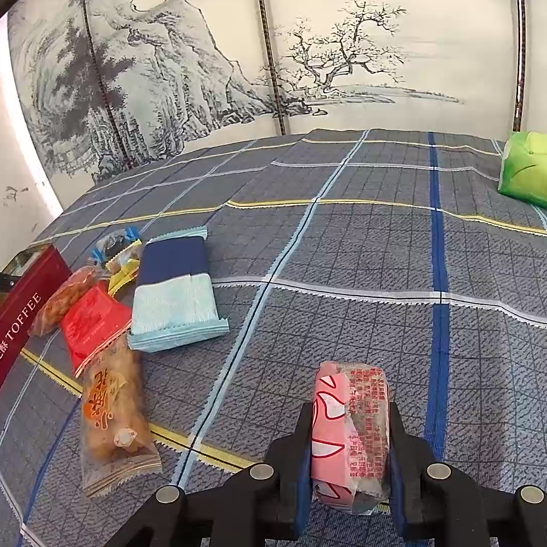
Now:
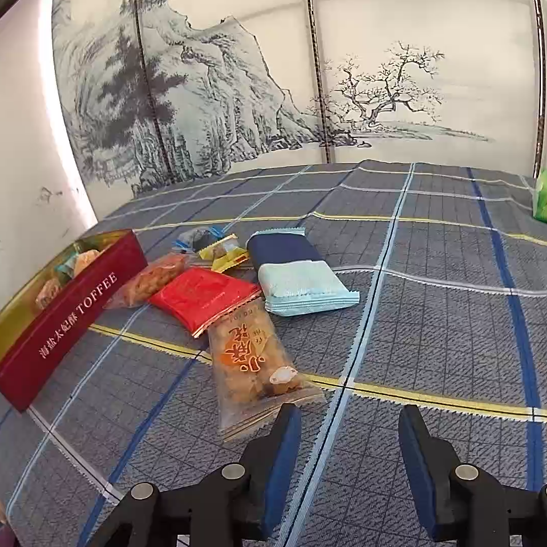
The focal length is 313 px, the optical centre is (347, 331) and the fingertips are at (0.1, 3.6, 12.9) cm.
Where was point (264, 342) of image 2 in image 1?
[116, 394]
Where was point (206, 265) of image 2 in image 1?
[108, 281]
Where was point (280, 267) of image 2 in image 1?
[152, 290]
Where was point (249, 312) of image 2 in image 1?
[114, 351]
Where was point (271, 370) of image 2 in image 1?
[116, 429]
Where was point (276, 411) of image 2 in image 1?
[119, 478]
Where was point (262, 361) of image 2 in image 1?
[110, 418]
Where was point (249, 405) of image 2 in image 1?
[103, 465]
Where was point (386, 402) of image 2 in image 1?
[229, 474]
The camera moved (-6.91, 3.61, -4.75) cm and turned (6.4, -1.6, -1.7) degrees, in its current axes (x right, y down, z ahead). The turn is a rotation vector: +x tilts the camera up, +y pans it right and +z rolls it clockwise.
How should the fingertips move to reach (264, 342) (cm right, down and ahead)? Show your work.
Match in image 1: (116, 394)
Lens distortion: too large to triangulate
Depth ≈ 17.2 cm
Right of the camera = (x - centre x) * depth / focal length = (264 - 347) * 17.2 / 313 = -4.6 cm
Down from the camera = (y - centre y) * depth / focal length = (342 - 331) * 17.2 / 313 = 0.6 cm
From the fingertips = (right, down, depth) - fingertips = (-4.6, 0.6, 17.2) - (0.1, 3.6, 12.9) = (-4.7, -3.0, 4.3) cm
Would the fingertips close on that exact spot? no
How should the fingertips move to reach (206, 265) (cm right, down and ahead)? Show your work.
Match in image 1: (108, 281)
Lens distortion: too large to triangulate
Depth ≈ 27.4 cm
Right of the camera ≈ -13.6 cm
Down from the camera ≈ -6.3 cm
From the fingertips = (right, down, depth) - fingertips = (-13.6, -6.3, 27.4) - (0.1, 3.6, 12.9) = (-13.7, -9.9, 14.5) cm
Would the fingertips close on that exact spot? no
